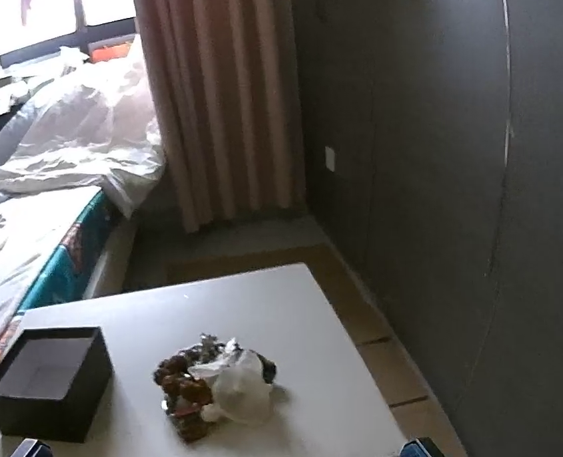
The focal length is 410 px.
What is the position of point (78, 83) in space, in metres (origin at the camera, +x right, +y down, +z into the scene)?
(-0.932, -0.761, 1.754)

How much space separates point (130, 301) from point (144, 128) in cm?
134.2

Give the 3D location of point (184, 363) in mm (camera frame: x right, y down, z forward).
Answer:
(-96, 134, 387)

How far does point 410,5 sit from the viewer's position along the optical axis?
82.0cm

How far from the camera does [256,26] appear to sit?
1681 millimetres

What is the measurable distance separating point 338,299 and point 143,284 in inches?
27.98

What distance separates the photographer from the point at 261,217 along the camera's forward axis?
78.84 inches

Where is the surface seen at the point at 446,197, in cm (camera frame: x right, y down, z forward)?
(34.9, -7.9, 83.1)

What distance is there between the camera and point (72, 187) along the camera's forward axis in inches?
48.44

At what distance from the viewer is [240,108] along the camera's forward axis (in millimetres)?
1770

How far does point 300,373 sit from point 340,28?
1228 millimetres

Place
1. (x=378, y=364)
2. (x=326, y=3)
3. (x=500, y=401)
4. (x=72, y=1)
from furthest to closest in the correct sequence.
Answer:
(x=72, y=1), (x=326, y=3), (x=378, y=364), (x=500, y=401)

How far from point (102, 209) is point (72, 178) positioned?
0.186m

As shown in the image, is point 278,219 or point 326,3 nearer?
point 326,3

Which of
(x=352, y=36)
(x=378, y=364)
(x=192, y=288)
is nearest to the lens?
(x=192, y=288)

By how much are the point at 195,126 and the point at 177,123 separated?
0.086 m

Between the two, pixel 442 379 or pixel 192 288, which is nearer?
pixel 192 288

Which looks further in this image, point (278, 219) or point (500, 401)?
point (278, 219)

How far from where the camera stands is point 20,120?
1.665 metres

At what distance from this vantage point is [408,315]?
104.4 cm

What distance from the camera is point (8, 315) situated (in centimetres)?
51.9

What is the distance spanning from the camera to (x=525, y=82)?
0.536 metres

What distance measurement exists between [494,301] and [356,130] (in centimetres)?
78.0
